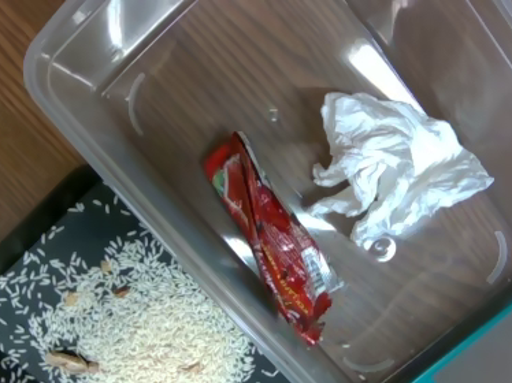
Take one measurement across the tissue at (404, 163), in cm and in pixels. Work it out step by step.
True size ~ 7.9 cm
Opposite edges: (394, 236), (413, 107)
Apparent size = sqrt((413 - 394)**2 + (236 - 107)**2) = 130 px
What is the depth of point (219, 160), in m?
0.280
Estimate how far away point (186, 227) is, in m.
0.270
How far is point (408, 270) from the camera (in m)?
0.318
